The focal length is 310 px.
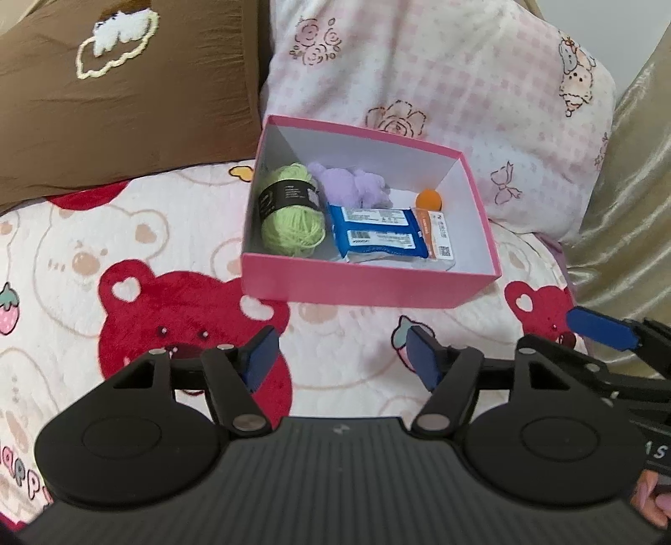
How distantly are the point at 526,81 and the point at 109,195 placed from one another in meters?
0.652

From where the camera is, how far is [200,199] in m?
0.401

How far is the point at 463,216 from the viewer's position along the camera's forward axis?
1.367 ft

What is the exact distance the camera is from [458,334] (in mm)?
395

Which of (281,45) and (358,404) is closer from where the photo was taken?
(358,404)

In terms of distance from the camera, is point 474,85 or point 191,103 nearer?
point 191,103

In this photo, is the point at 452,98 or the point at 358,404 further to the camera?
the point at 452,98

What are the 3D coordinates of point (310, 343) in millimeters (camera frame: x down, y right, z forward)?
(98, -33, 350)

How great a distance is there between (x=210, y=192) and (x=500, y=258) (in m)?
0.471

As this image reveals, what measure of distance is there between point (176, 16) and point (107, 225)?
297mm

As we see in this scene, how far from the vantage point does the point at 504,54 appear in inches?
13.28

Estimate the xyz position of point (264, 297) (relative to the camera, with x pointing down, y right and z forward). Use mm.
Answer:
(47, -86, 356)

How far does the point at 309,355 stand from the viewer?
1.125 feet

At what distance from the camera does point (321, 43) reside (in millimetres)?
340

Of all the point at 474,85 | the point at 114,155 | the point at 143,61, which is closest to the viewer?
the point at 143,61

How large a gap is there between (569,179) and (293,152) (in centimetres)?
49.3

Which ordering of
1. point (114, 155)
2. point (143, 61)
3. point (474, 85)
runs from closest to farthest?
point (143, 61)
point (114, 155)
point (474, 85)

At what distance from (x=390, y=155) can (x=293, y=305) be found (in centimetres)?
24.9

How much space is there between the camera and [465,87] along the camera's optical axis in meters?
0.380

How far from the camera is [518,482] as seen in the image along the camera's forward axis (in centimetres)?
3.8

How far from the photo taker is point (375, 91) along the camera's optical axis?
0.387 meters

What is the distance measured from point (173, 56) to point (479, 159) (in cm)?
46.9

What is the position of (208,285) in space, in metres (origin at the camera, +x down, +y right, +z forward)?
(0.034, -0.156, 0.350)
